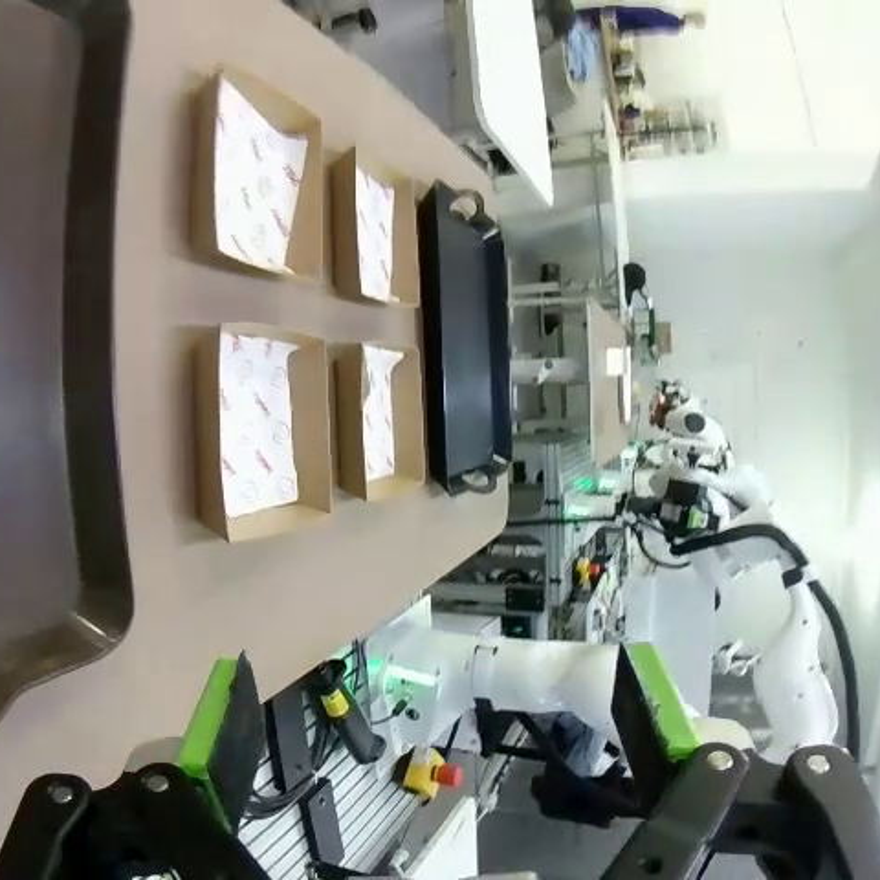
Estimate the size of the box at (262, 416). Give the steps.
Actual size ≈ 15.5 cm
Endpoints: (259, 324), (267, 535)
Size in the image = √((267 - 259)² + (535 - 324)²) = 211 px
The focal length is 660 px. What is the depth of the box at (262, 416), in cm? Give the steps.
Distance from the camera = focal length · actual size / size in the image = 660 · 15.5 / 211 = 48.5 cm
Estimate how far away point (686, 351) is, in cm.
444.2
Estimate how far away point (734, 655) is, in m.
3.061
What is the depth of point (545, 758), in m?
2.990
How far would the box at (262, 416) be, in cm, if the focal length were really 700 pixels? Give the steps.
Distance from the camera = focal length · actual size / size in the image = 700 · 15.5 / 211 = 51.4 cm
